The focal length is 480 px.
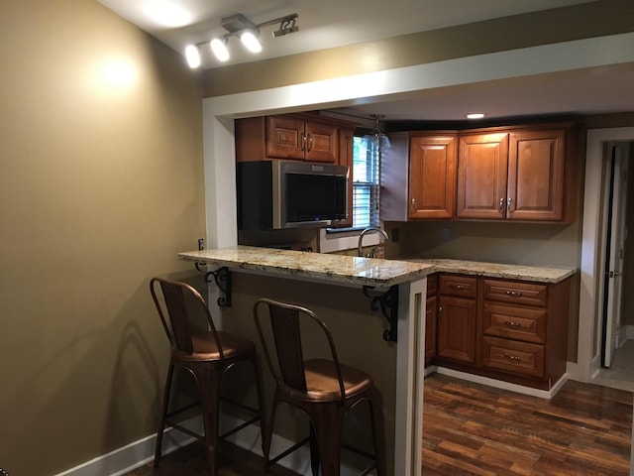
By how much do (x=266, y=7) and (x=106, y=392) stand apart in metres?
2.11

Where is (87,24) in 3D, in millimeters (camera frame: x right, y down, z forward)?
(-1132, -1053, 2348)

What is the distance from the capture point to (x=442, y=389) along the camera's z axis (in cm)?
378

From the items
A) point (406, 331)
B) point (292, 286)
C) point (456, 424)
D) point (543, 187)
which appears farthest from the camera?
point (543, 187)

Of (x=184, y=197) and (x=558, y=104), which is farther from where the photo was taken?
(x=558, y=104)

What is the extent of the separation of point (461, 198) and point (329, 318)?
2.27 m

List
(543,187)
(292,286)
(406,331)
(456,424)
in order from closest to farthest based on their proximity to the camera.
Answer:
(406,331), (292,286), (456,424), (543,187)

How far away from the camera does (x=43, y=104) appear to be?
7.22ft

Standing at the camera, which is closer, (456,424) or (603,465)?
(603,465)

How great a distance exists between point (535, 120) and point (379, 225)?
5.12 ft

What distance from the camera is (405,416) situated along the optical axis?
83.7 inches

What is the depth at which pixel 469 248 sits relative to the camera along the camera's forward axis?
446 cm

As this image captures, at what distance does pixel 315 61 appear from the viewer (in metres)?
2.41

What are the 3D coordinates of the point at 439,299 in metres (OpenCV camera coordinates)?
(1.03, 0.52, 4.00)

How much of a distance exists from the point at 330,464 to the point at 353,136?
2.50 meters

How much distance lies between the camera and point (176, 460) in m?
2.75

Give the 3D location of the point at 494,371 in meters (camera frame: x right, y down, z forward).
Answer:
(1.43, 1.07, 3.81)

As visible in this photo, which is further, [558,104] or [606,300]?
[606,300]

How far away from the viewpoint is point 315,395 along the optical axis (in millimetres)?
1937

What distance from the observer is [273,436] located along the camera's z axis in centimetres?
271

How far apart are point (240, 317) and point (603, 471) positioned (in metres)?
2.21

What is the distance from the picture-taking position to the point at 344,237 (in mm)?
3998

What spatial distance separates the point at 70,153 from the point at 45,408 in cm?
123
